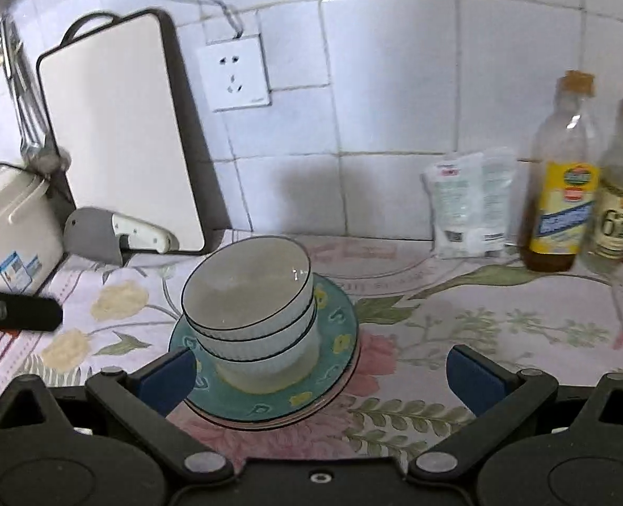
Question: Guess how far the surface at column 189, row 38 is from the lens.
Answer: The depth of the surface at column 189, row 38 is 43.1cm.

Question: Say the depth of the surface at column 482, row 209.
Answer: The depth at the surface at column 482, row 209 is 45.2cm.

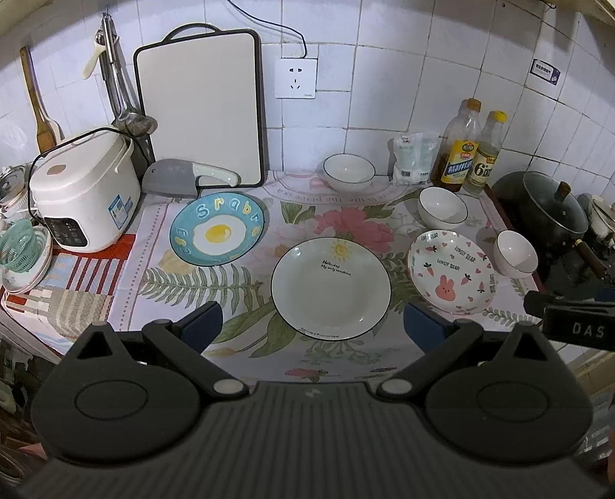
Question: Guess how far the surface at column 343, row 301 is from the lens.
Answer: The depth of the surface at column 343, row 301 is 50.2cm.

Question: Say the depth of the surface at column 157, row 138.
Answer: The depth at the surface at column 157, row 138 is 56.6cm.

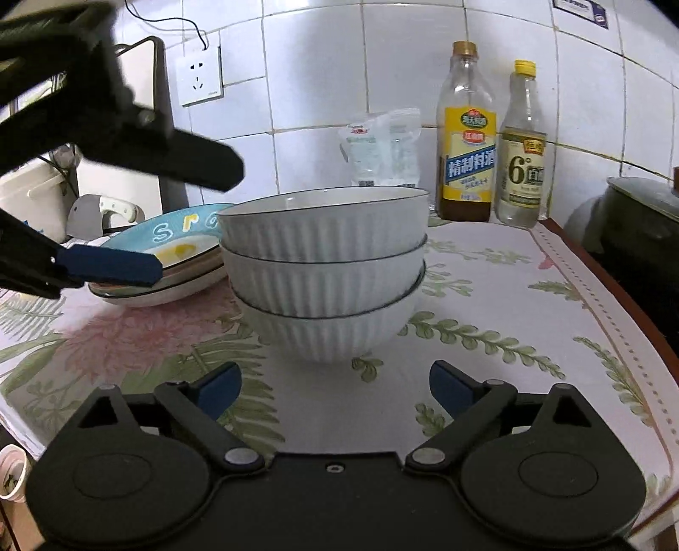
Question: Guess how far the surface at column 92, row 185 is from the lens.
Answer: The depth of the surface at column 92, row 185 is 48.5cm.

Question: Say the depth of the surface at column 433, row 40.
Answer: The depth at the surface at column 433, row 40 is 32.3cm.

